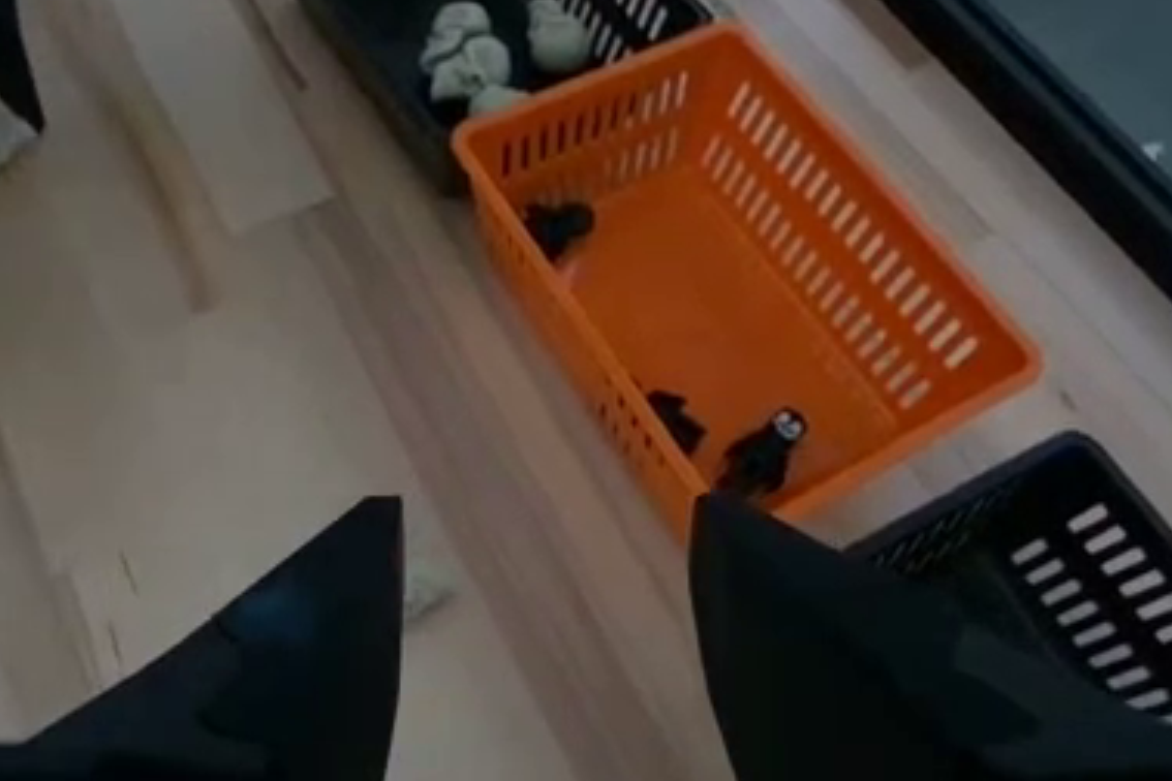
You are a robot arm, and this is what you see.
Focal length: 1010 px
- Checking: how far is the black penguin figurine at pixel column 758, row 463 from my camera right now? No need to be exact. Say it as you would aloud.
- Three hundred nineteen millimetres.
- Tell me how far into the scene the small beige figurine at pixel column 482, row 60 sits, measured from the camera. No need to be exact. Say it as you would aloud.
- Three hundred eighty millimetres.
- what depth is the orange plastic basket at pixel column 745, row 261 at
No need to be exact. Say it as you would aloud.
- Three hundred sixty-three millimetres.
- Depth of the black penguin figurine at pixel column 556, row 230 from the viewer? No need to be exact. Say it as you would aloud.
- Three hundred fifty-seven millimetres.
